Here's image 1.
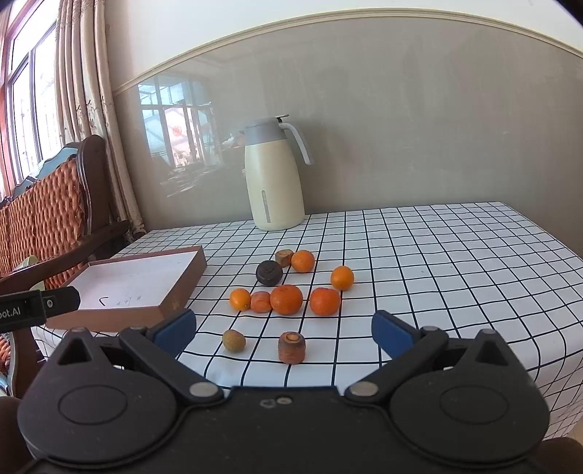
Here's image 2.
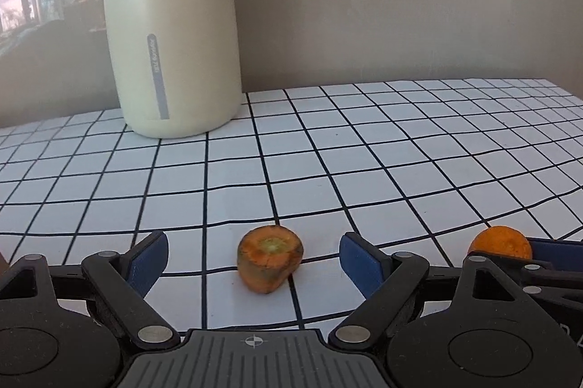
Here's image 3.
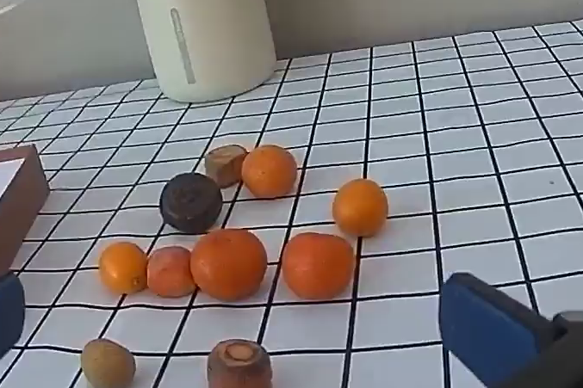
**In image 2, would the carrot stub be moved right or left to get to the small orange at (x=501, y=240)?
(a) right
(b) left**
a

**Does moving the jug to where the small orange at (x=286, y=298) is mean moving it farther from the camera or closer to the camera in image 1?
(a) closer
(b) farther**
a

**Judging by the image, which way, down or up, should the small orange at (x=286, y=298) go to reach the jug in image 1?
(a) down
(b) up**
b

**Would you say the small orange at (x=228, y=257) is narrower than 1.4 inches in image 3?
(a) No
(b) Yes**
a

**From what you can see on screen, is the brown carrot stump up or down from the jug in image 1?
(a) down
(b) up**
a

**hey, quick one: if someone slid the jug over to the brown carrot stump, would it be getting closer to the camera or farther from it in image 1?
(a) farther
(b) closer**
b

